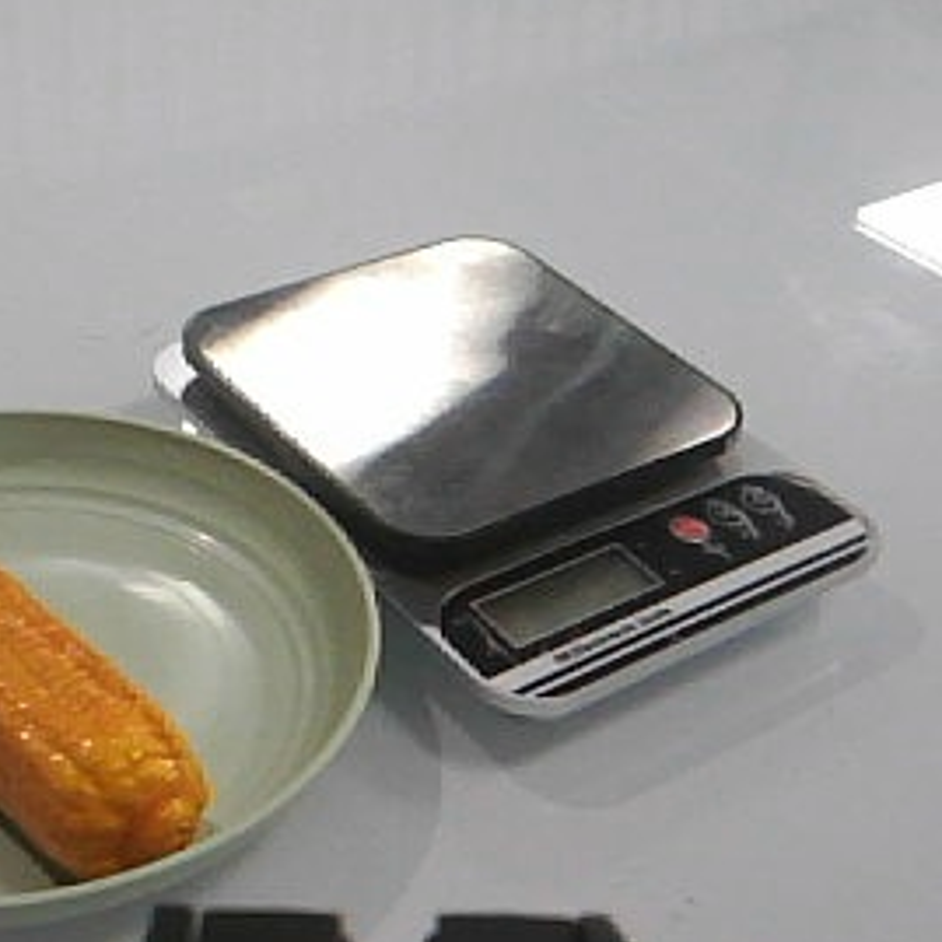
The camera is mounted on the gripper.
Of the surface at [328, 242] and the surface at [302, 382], the surface at [328, 242] is lower.
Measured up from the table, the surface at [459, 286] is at four centimetres.
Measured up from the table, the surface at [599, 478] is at four centimetres.
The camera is thirty-two centimetres above the table.
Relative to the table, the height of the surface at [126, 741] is five centimetres.
